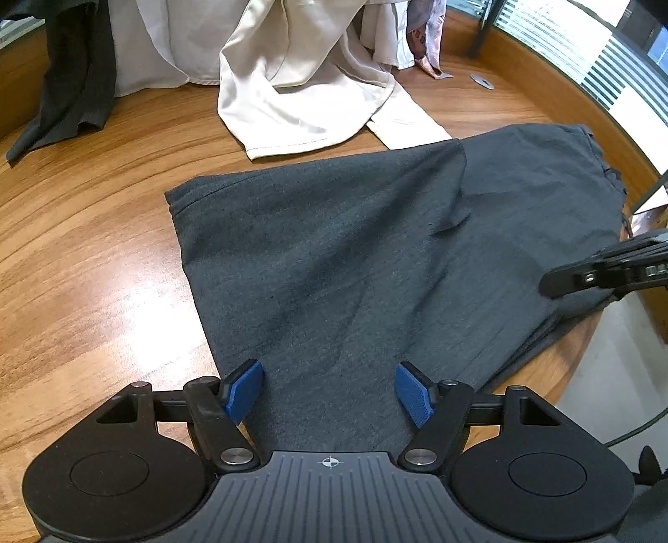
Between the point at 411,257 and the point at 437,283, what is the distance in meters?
0.027

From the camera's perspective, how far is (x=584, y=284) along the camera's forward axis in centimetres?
16.3

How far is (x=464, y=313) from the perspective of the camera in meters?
0.202

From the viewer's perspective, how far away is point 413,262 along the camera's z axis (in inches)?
8.02

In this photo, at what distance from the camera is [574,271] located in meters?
0.176

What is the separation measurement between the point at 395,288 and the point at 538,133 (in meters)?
0.417

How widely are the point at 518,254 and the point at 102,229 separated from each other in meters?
0.340

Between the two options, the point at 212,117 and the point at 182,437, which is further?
the point at 212,117

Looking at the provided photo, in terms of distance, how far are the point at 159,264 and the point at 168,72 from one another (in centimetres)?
26.2

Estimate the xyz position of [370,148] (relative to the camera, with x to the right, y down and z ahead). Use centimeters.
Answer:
(3.7, -13.3, 28.1)

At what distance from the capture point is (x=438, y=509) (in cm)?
4.1

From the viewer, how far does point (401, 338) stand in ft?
0.581

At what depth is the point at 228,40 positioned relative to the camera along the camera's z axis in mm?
244

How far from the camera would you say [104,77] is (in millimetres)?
225

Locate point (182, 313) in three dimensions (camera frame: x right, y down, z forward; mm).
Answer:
(-88, 16, 170)

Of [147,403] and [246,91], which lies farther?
[246,91]

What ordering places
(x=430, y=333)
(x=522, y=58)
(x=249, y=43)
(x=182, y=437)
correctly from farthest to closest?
(x=522, y=58), (x=249, y=43), (x=430, y=333), (x=182, y=437)
